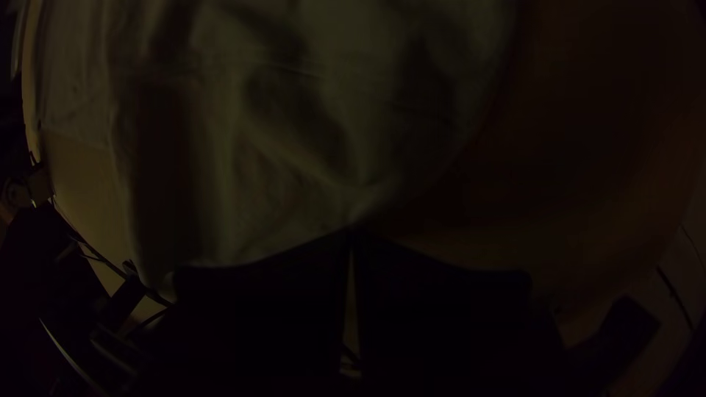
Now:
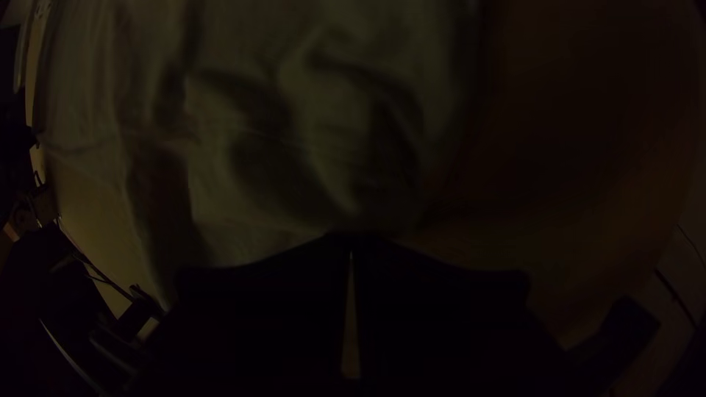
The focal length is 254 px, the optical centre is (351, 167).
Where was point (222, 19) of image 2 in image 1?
out of view
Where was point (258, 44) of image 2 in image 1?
out of view
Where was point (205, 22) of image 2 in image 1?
out of view
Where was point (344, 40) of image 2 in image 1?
out of view
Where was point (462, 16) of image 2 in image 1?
out of view
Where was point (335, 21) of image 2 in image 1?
out of view
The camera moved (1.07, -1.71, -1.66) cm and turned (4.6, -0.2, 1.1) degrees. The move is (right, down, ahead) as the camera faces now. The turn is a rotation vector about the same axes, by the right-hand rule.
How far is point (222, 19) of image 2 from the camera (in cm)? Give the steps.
In image 1: out of view, so can't triangulate
Depth ≈ 7.6 cm
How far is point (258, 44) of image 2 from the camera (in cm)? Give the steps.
In image 1: out of view, so can't triangulate
Depth ≈ 7.8 cm
